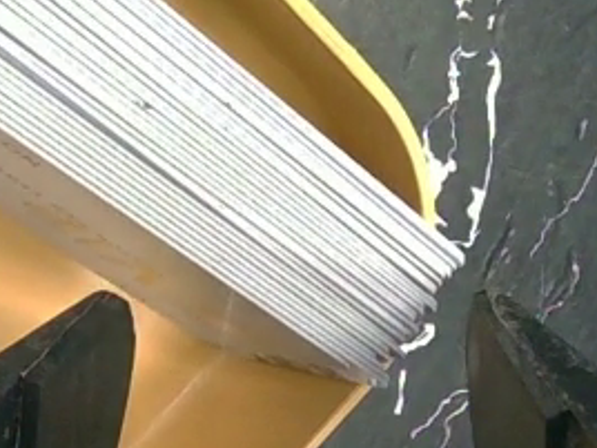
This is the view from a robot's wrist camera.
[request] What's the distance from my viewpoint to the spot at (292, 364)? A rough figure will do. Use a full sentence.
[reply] Measured from the camera, the spot at (292, 364) is 17cm away.
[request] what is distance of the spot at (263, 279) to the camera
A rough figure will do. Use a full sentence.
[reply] The camera is separated from the spot at (263, 279) by 14cm.
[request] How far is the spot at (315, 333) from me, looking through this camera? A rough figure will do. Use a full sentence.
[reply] The camera is separated from the spot at (315, 333) by 14cm.
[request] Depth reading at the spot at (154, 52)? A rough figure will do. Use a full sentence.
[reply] Seen from the camera, the spot at (154, 52) lies at a depth of 12cm.
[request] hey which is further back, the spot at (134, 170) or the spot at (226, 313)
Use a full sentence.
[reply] Of the spot at (134, 170) and the spot at (226, 313), the one sitting further away is the spot at (226, 313).
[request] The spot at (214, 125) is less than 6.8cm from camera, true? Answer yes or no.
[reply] No.
